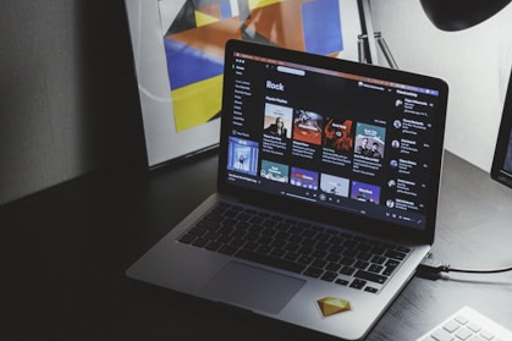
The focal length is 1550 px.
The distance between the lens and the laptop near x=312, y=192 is 2.03 m.
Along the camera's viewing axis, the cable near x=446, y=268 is 1.94 m out.
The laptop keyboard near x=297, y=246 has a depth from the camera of 1.97 m.
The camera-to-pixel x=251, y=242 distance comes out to 1.99 m.
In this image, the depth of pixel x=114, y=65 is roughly 2.19 m.
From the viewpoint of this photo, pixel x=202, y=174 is 2.21 m away.
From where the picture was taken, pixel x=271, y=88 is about 2.05 m away.
